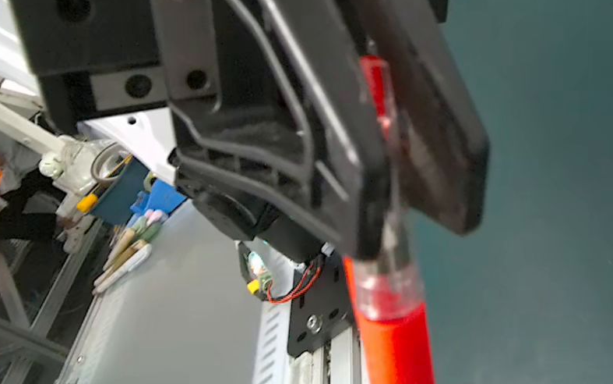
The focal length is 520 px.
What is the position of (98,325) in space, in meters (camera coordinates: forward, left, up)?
(0.824, 0.276, -0.165)

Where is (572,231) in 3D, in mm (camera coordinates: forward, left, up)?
(292, -158, -22)

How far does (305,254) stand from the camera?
0.459 meters

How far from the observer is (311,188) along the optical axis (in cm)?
8.7

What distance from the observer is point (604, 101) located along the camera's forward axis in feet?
1.054

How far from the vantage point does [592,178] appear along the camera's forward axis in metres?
0.299

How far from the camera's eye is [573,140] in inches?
12.83

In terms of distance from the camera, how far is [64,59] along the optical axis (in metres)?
0.128

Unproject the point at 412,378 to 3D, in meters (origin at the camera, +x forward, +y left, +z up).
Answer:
(0.080, -0.017, -0.025)

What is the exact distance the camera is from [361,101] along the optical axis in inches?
3.02

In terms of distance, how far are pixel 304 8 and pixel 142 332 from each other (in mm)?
666

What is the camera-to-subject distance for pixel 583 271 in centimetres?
27.4

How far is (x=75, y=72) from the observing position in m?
0.135

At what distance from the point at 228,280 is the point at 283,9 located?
1.758 ft
